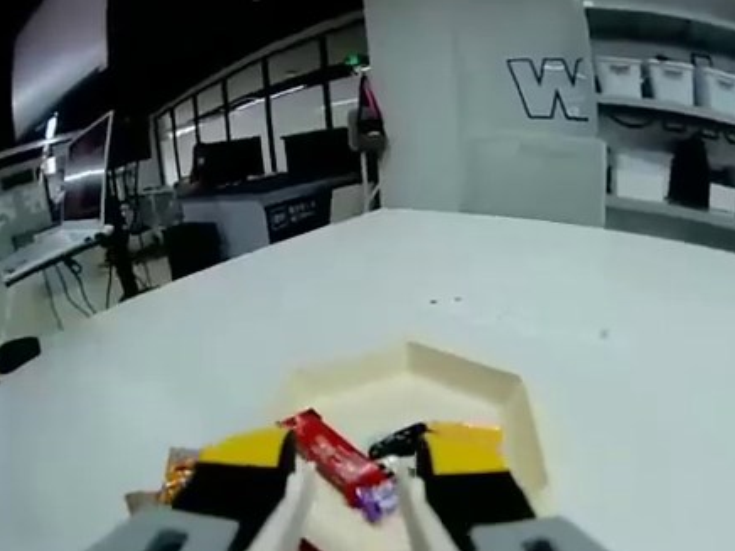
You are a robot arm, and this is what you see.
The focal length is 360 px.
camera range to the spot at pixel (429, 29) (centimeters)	208.3
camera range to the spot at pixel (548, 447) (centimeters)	18.7
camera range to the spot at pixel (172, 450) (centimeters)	23.0
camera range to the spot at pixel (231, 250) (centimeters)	241.5
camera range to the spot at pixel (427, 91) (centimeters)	227.6
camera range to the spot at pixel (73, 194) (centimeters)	63.5
